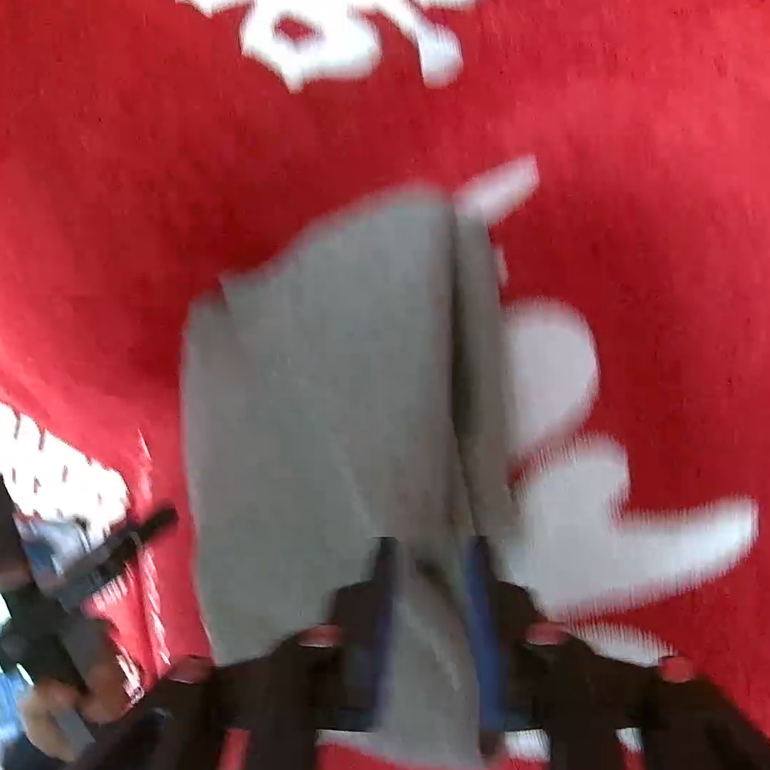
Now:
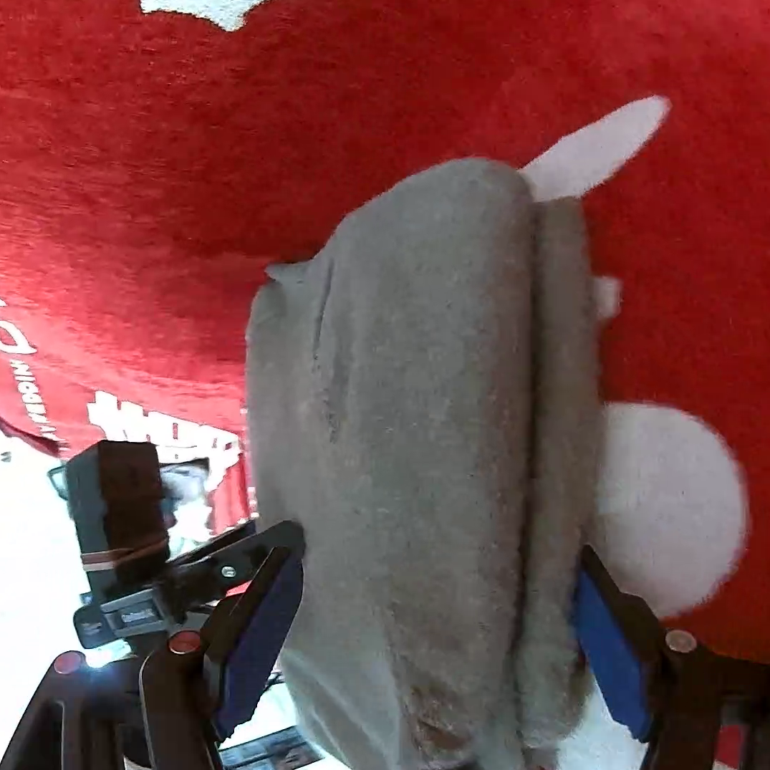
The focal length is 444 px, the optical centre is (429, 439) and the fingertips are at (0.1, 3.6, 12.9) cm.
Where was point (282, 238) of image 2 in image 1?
[246, 252]
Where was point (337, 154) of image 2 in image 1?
[312, 192]
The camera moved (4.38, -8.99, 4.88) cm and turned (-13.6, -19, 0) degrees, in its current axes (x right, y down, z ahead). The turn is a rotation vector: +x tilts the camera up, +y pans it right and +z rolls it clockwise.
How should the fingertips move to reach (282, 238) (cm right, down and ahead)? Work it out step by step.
In image 1: (246, 252)
Lens distortion: too large to triangulate
Depth by eye: about 22.4 cm
Right of the camera: about -8.3 cm
Down from the camera: about -11.4 cm
Offset = (right, down, depth) - fingertips = (-8.3, -11.4, 22.4) - (0.1, 3.6, 12.9) = (-8.4, -15.0, 9.5) cm
Would closing now pinch that exact spot? no
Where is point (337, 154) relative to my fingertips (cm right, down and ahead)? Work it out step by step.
In image 1: (312, 192)
Lens distortion: too large to triangulate
Depth by eye: about 17.1 cm
Right of the camera: about -4.3 cm
Down from the camera: about -13.2 cm
Offset = (right, down, depth) - fingertips = (-4.3, -13.2, 17.1) - (0.1, 3.6, 12.9) = (-4.4, -16.8, 4.2) cm
Would closing now pinch that exact spot? no
